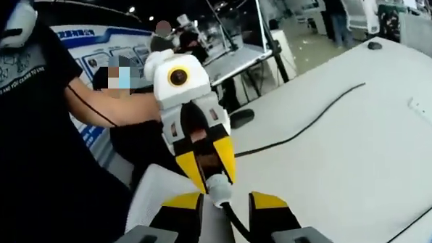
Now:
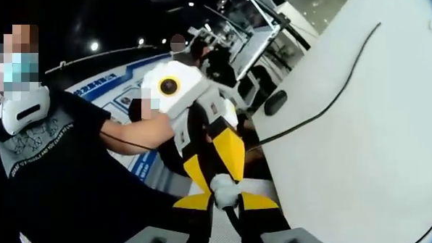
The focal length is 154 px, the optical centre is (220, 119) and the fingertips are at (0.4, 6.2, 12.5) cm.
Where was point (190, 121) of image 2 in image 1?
[183, 118]
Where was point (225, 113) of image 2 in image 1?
[224, 122]
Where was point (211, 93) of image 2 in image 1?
[211, 99]
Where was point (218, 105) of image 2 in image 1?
[218, 112]
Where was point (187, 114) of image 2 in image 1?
[180, 110]
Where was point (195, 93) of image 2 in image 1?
[197, 93]
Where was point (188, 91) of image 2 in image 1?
[192, 88]
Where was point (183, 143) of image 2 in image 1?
[174, 137]
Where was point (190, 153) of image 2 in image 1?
[185, 149]
